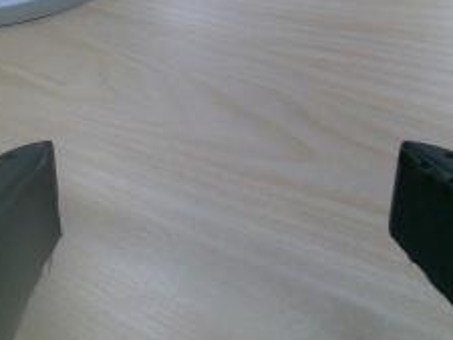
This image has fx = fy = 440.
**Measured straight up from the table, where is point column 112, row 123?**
0.0 cm.

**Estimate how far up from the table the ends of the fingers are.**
5.0 cm.

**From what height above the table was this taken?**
14.3 cm.

